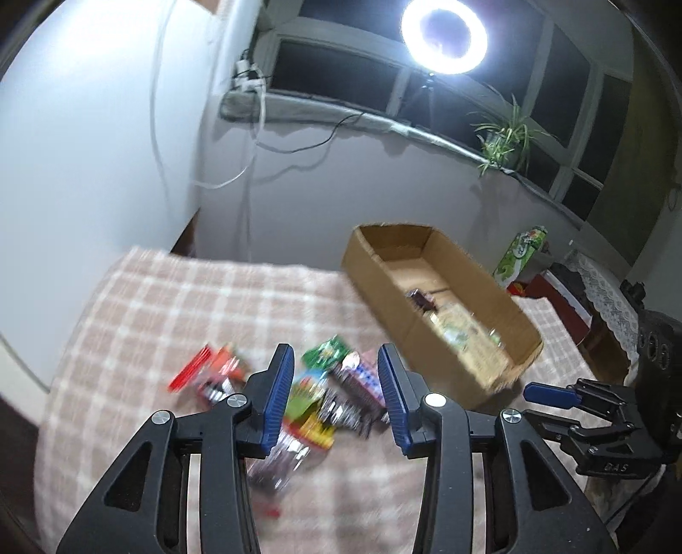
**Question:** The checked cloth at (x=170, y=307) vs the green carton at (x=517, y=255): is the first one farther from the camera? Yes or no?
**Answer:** no

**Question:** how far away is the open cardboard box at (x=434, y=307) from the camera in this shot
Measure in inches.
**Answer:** 10in

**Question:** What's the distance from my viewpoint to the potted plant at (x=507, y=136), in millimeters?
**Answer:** 575mm

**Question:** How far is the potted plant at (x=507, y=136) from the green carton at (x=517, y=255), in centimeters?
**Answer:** 48cm

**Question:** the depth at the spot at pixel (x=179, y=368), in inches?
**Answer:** 8in

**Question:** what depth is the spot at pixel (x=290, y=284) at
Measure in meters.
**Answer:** 0.31m

